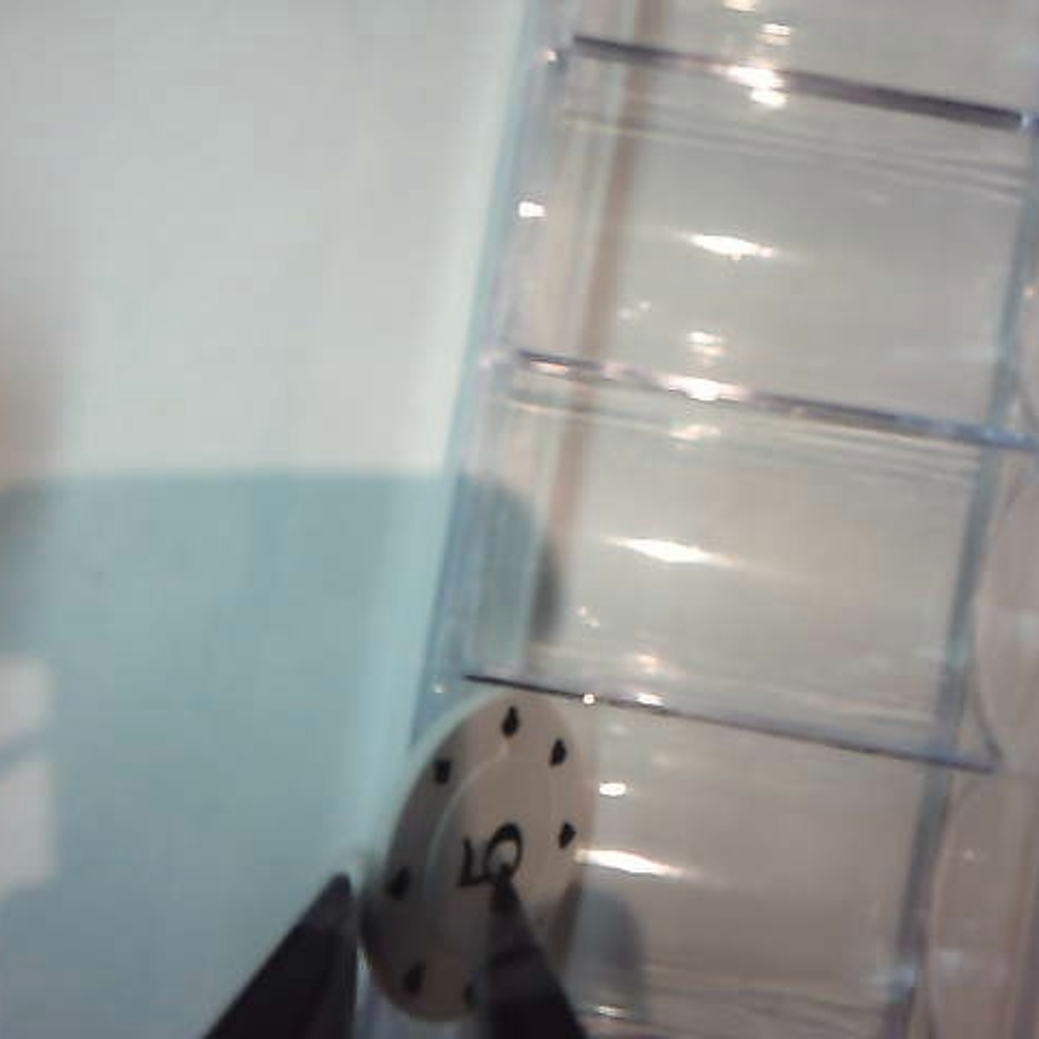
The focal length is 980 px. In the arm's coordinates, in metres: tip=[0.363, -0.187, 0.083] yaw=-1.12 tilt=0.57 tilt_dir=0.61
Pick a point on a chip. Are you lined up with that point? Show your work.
Chip: at (475, 879)
Going straight down, the gripper lands at: (433, 889)
Offset right in the picture ~ 0.004 m
Offset up in the picture ~ -0.002 m
Picture right, in the arm's axes = (cos(yaw), sin(yaw)) = (cos(-1.12), sin(-1.12)) = (0.436, -0.900)
Picture up, in the arm's axes = (-sin(yaw), cos(yaw)) = (0.900, 0.436)
Move = offset right * picture right + offset up * picture up = 0.004 * (0.436, -0.900) + (-0.002) * (0.900, 0.436) = (0.000, -0.004) m
Goal = tip + move = (0.363, -0.187) + (0.000, -0.004) = (0.363, -0.191) m
Length of the move = sqrt(0.000**2 + (-0.004)**2) = 0.004 m
Lined up (within 0.02 m)? 0.004 < 0.02, so yes
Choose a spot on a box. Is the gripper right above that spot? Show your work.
Box: at (776, 542)
Going straight down, the gripper lands at: (433, 889)
Offset right in the picture ~ 0.041 m
Offset up in the picture ~ 0.039 m
Picture right, in the arm's axes = (cos(yaw), sin(yaw)) = (cos(-1.12), sin(-1.12)) = (0.436, -0.900)
Picture up, in the arm's axes = (-sin(yaw), cos(yaw)) = (0.900, 0.436)
Move = offset right * picture right + offset up * picture up = 0.041 * (0.436, -0.900) + 0.039 * (0.900, 0.436) = (0.053, -0.020) m
Goal = tip + move = (0.363, -0.187) + (0.053, -0.020) = (0.416, -0.207) m
Length of the move = sqrt(0.053**2 + (-0.020)**2) = 0.057 m
Lined up (within 0.02 m)? 0.057 >= 0.02, so no
